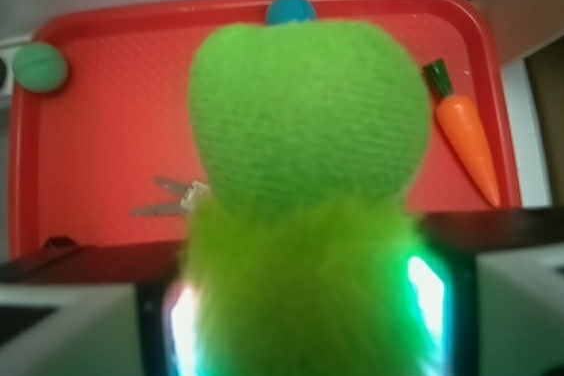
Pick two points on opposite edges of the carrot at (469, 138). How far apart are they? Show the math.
Real span: about 12.3 cm
Opposite edges: (432, 64), (499, 199)
Span in the image = sqrt((499 - 432)^2 + (199 - 64)^2) = 151 px
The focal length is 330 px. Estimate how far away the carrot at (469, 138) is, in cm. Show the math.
Depth = focal length * real span / span in the image = 330 * 12.3 / 151 = 26.9 cm
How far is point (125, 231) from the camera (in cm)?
25.7
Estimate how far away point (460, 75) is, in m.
0.283
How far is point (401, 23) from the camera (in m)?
0.291
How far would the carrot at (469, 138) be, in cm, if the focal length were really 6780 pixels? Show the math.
Depth = focal length * real span / span in the image = 6780 * 12.3 / 151 = 552.3 cm
